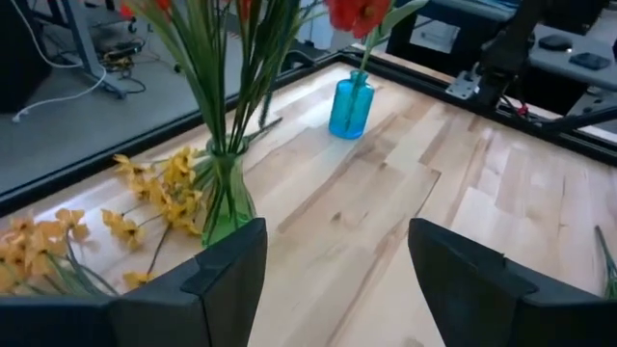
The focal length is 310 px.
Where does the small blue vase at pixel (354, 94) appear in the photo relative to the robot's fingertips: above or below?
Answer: Above
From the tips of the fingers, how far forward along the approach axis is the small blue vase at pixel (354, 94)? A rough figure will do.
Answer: Around 42 centimeters
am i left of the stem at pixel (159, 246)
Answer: Nope
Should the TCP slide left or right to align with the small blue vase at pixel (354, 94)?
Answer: Right
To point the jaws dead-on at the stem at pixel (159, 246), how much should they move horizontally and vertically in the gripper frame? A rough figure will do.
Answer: Left by 17 centimeters / down by 13 centimeters
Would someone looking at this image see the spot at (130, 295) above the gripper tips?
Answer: Nope
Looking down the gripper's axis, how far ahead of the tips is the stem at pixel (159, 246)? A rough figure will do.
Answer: Around 19 centimeters
